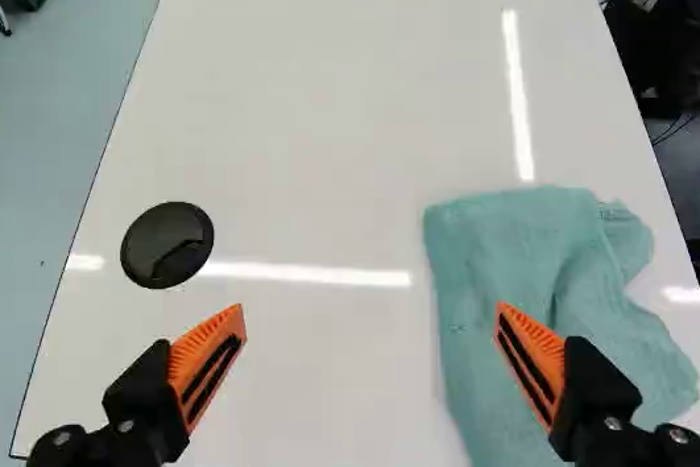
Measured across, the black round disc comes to 8.9 centimeters.
